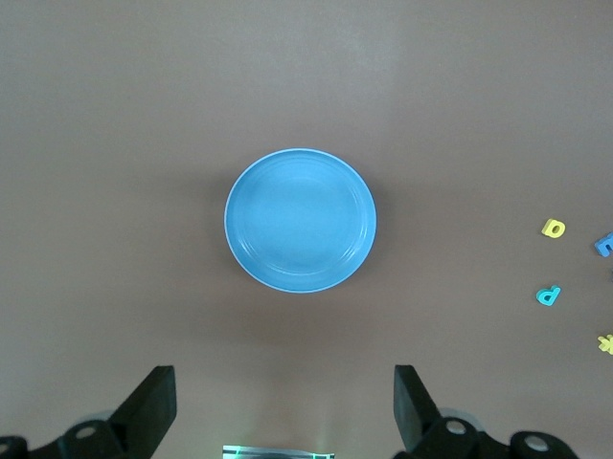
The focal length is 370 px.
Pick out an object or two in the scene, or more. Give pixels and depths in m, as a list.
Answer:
- blue plate (302, 218): 0.501 m

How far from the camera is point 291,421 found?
621mm

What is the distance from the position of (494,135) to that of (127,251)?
51.9cm

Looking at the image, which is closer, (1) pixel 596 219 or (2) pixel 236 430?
(1) pixel 596 219

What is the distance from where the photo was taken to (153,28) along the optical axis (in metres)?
0.43

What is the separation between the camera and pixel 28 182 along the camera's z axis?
1.597ft

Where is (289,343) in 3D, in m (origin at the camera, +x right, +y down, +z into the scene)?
(-0.030, 0.170, 0.571)

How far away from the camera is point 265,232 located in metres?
0.51

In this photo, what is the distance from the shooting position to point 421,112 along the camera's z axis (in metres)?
0.47

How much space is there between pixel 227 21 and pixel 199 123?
0.403 ft

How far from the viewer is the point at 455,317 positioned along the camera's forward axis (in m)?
0.56

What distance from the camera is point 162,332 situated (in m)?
0.56

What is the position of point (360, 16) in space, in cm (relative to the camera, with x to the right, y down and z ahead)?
(6.0, -25.4, 43.0)

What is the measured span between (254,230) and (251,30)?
0.25 meters

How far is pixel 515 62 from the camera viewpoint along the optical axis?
0.45 meters

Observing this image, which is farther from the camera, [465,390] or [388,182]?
[465,390]

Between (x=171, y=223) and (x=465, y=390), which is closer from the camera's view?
(x=171, y=223)

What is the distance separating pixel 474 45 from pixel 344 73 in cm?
15.9
